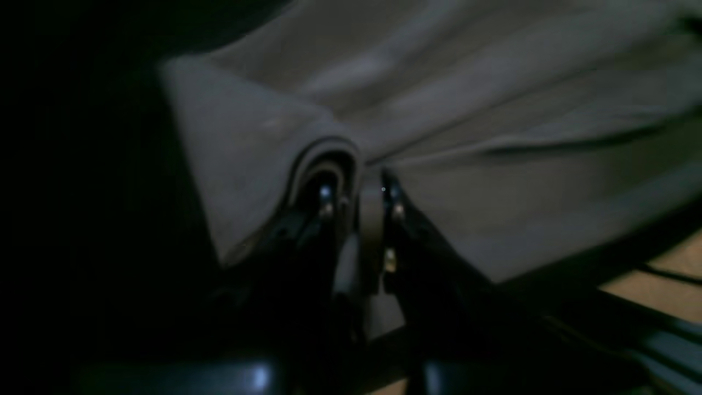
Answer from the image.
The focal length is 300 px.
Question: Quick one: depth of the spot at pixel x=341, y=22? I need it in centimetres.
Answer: 16.8 centimetres

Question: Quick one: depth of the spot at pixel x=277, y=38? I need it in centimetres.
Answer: 17.0 centimetres

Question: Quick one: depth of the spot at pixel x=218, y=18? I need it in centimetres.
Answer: 17.1 centimetres

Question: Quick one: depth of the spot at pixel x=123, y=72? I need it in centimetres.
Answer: 17.4 centimetres

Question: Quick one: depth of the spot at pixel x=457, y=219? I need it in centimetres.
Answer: 16.8 centimetres

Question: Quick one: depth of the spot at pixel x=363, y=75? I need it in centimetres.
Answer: 16.3 centimetres

